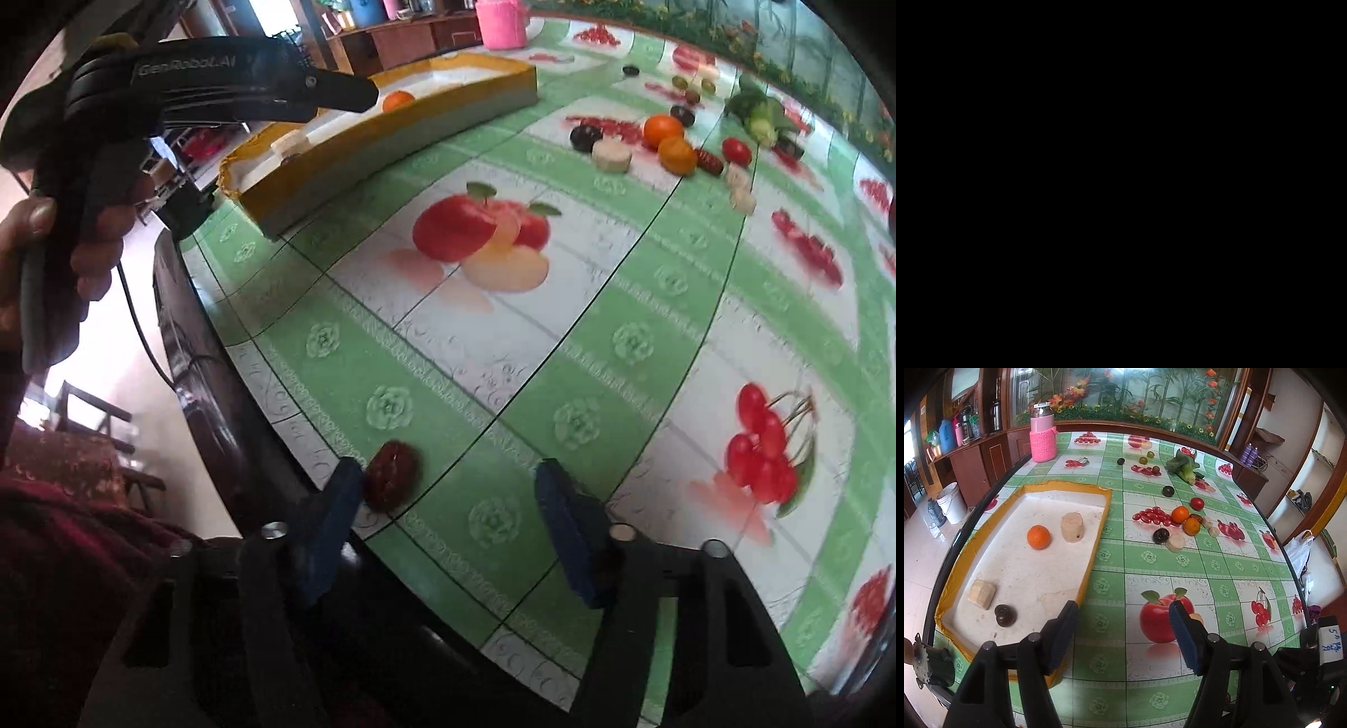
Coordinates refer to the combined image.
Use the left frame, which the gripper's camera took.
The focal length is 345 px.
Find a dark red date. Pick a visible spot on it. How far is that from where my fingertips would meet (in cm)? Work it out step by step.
Where the fingertips would meet: at (448, 468), depth ≈ 12.9 cm
Dark red date: at (393, 474), depth ≈ 13.1 cm
Ahead = object depth − fingertip depth = 13.1 − 12.9 = 0.2 cm
Right of the fingertips ≈ -2.2 cm
Down from the fingertips ≈ 0.3 cm
Total distance = √(ahead² + right² + down²) = √(0.2² + (-2.2)² + 0.3²) = 2.2 cm
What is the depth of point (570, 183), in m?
0.195
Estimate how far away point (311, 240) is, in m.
0.213
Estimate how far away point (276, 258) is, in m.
0.215
